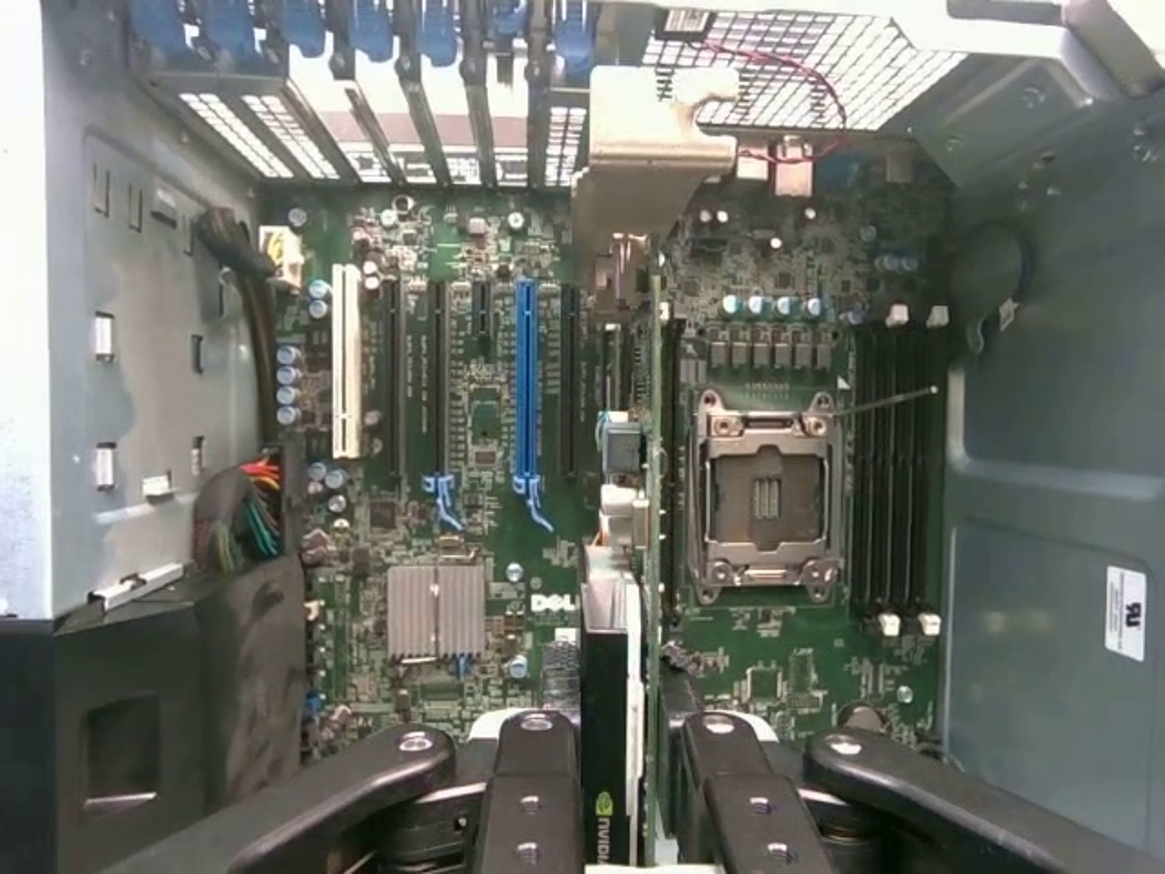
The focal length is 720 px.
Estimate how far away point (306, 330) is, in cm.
32.7
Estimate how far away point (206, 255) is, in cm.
27.5
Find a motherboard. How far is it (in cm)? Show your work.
Location: (470, 410)
Endpoints: (307, 461), (939, 447)
Span in the image = √((939 - 307)² + (461 - 447)²) = 632 px
Physical span ≈ 30.3 cm
Depth = focal length · physical span / span in the image = 720 · 30.3 / 632 = 34.5 cm
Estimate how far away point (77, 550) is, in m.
0.20
